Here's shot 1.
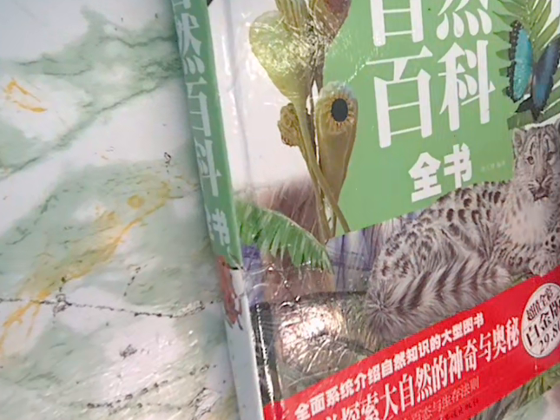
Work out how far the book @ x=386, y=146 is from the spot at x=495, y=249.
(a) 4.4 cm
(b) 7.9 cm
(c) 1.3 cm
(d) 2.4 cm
b
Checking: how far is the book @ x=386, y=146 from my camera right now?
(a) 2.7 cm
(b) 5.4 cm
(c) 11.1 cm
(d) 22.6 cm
d
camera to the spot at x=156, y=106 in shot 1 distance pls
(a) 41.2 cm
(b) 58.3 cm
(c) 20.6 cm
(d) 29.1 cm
c
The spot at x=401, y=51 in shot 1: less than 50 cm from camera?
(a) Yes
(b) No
a
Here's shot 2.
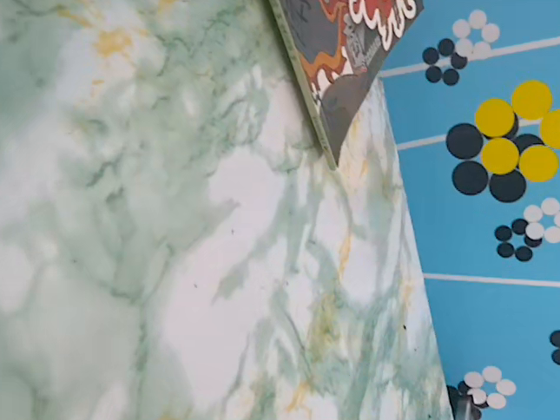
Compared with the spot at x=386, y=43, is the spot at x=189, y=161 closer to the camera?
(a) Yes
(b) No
a
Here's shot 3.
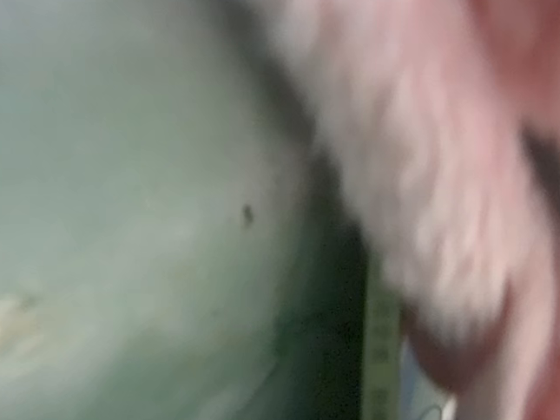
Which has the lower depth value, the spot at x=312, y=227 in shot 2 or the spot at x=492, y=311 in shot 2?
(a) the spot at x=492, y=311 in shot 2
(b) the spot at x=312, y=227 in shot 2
b
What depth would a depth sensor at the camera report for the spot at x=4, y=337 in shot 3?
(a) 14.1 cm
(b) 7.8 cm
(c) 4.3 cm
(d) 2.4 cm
c
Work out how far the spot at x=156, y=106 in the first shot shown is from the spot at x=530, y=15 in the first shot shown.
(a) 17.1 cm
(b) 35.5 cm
a
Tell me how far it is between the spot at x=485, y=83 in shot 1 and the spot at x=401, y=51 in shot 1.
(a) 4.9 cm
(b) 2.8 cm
a
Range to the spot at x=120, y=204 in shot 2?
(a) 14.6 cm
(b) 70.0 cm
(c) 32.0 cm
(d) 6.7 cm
a
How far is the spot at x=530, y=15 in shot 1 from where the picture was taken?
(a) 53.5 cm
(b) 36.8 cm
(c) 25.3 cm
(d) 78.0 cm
c
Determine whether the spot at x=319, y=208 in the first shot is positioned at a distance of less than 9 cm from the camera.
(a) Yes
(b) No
b
